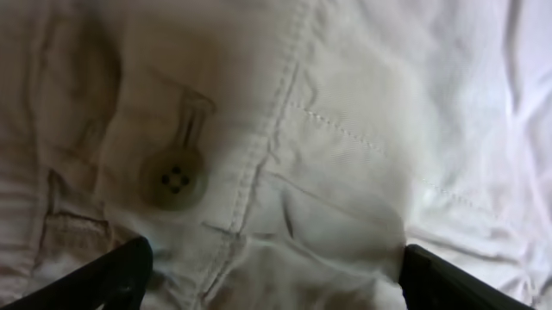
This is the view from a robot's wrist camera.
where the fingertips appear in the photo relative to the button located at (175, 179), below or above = Below.
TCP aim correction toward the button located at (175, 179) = Left 30 millimeters, up 29 millimeters.
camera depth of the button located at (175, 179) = 84 millimeters.
